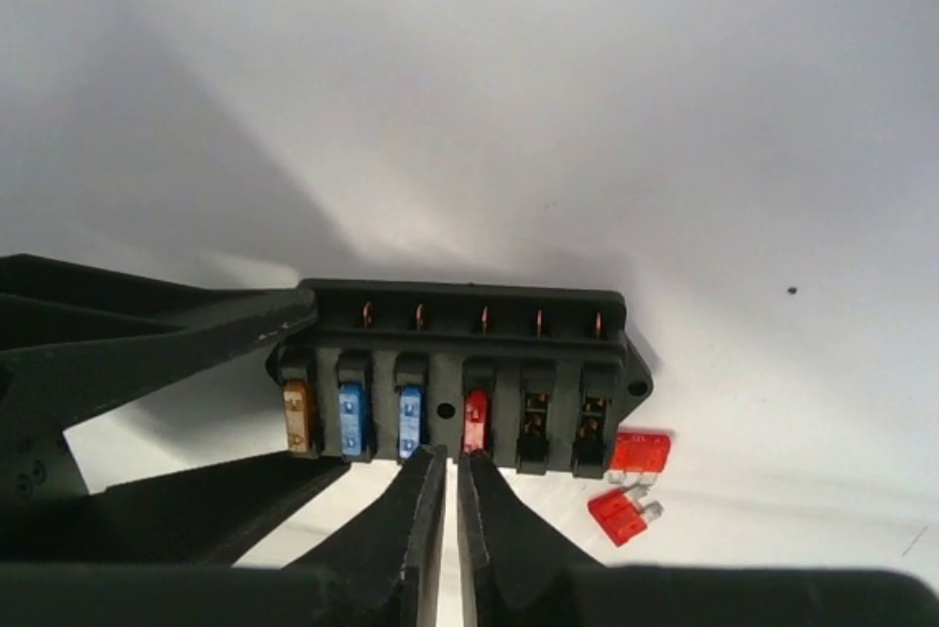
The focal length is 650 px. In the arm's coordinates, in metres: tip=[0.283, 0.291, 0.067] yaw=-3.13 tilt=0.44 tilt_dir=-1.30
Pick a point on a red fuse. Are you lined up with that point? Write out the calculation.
Red fuse: pixel (476, 422)
Going straight down, the gripper lands at: (453, 405)
Offset right in the image: about 0.007 m
Offset up in the image: about -0.002 m
Image right, in the arm's axes = (cos(yaw), sin(yaw)) = (cos(-3.13), sin(-3.13)) = (-1.000, -0.012)
Image up, in the arm's axes = (-sin(yaw), cos(yaw)) = (0.012, -1.000)
Move = offset right * image right + offset up * image up = 0.007 * (-1.000, -0.012) + (-0.002) * (0.012, -1.000) = (-0.007, 0.002) m
Goal = tip + move = (0.283, 0.291) + (-0.007, 0.002) = (0.276, 0.293) m
Distance to move = sqrt((-0.007)^2 + 0.002^2) = 0.007 m
Lined up (within 0.02 m)? 0.007 < 0.02, so yes
